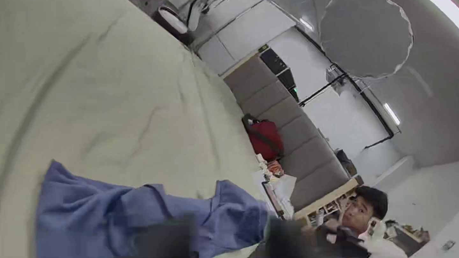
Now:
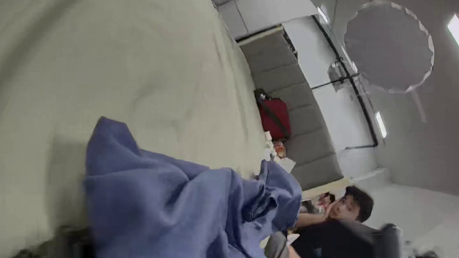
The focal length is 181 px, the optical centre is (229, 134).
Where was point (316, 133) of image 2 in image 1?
[311, 143]
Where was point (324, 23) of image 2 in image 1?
[309, 31]
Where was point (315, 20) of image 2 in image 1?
[300, 31]
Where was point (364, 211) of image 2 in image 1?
[379, 209]
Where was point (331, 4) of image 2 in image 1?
[311, 11]
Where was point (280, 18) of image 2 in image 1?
[262, 39]
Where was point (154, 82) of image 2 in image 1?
[101, 138]
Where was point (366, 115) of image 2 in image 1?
[374, 109]
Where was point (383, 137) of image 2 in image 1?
[397, 125]
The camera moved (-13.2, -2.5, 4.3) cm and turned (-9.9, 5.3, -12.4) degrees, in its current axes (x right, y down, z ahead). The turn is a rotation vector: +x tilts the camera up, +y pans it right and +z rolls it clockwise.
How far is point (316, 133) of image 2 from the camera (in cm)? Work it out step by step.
Match in image 1: (311, 143)
Lens distortion: too large to triangulate
Estimated depth ≈ 97.1 cm
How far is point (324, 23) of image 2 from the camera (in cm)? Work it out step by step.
Match in image 1: (309, 31)
Lens distortion: too large to triangulate
Estimated depth ≈ 617.6 cm
